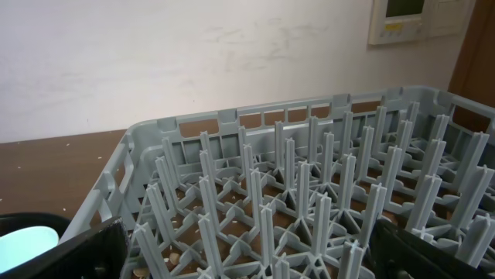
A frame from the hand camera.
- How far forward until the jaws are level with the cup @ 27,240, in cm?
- Roughly 9.6 cm.
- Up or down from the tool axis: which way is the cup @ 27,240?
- The gripper should go down.
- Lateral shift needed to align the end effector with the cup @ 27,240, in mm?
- Roughly 200 mm left.
